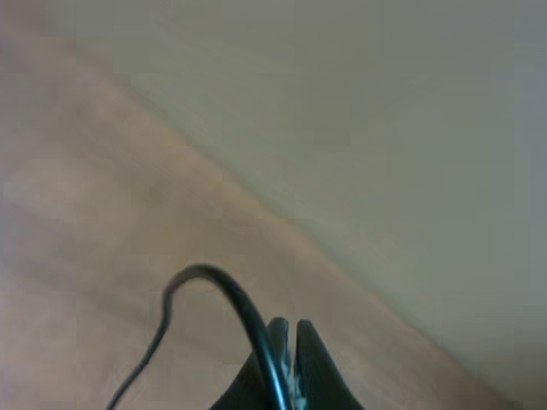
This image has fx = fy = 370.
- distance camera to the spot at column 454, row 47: 37.5 cm
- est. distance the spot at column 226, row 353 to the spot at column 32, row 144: 27.2 cm
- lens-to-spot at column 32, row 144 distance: 34.8 cm
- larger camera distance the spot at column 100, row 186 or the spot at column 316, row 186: the spot at column 316, row 186
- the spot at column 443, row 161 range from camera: 46.7 cm
